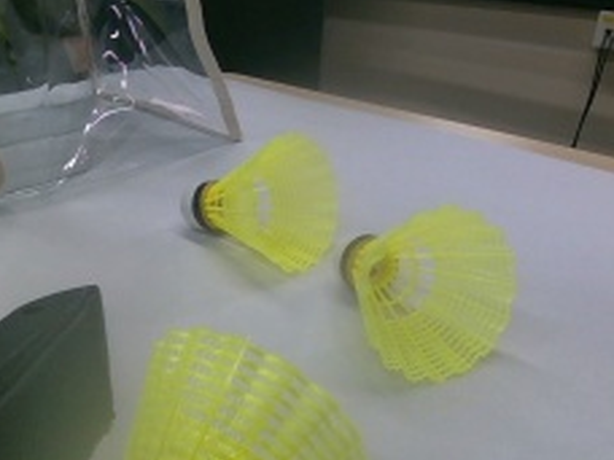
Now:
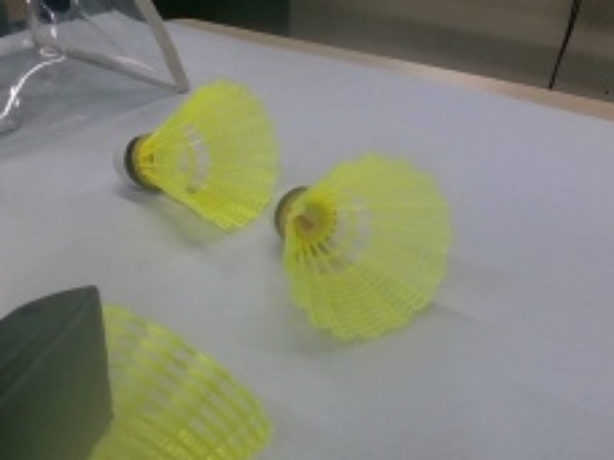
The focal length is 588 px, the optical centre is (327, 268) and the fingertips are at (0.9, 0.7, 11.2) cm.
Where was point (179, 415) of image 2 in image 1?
[292, 441]
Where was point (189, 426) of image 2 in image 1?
[301, 452]
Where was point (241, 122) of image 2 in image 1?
[305, 172]
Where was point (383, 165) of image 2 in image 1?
[455, 216]
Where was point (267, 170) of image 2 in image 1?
[328, 218]
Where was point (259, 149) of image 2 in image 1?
[321, 198]
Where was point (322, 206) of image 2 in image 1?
[388, 253]
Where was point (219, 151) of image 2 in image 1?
[282, 199]
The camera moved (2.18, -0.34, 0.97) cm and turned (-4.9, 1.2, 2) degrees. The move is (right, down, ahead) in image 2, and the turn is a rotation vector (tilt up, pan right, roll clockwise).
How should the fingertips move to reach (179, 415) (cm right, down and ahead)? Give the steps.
Same point in image 1: (292, 441)
Lens distortion: small
Without the rotation = (292, 441) rotated by (4.9, -1.2, -2) degrees = (286, 389)
Parallax in x = 286 - 179 = 107 px
Pixels from centre = 286 - 327 = -41 px
Depth = (focal length * move right - pixels from centre * move ahead) / parallax = (588 * 2.18 - (-41) * 0.97) / 107 = (1281.84 - (-39.77)) / 107 = 1321.61 / 107 = 12.4 cm
Right of the camera = (x - centre x) * depth / focal length = (179 - 327) * 12.4 / 588 = -3.1 cm
Down from the camera = (y - centre y) * depth / focal length = (415 - 268) * 12.4 / 588 = 3.1 cm
From the fingertips = (right, down, depth) - fingertips = (-3.1, 3.1, 12.4) - (0.9, 0.7, 11.2) = (-4.0, 2.4, 1.2) cm
If I closed now, would that point be between the fingertips? no
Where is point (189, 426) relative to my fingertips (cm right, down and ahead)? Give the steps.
Same point in image 1: (301, 452)
Lens distortion: small
Without the rotation = (301, 452) rotated by (4.9, -1.2, -2) degrees = (295, 399)
Parallax in x = 295 - 189 = 106 px
Pixels from centre = 295 - 327 = -32 px
Depth = (focal length * move right - pixels from centre * move ahead) / parallax = (588 * 2.18 - (-32) * 0.97) / 106 = (1281.84 - (-31.04)) / 106 = 1312.88 / 106 = 12.4 cm
Right of the camera = (x - centre x) * depth / focal length = (189 - 327) * 12.4 / 588 = -2.9 cm
Down from the camera = (y - centre y) * depth / focal length = (426 - 268) * 12.4 / 588 = 3.3 cm
From the fingertips = (right, down, depth) - fingertips = (-2.9, 3.3, 12.4) - (0.9, 0.7, 11.2) = (-3.8, 2.6, 1.2) cm
If I closed now, would that point be between the fingertips? no
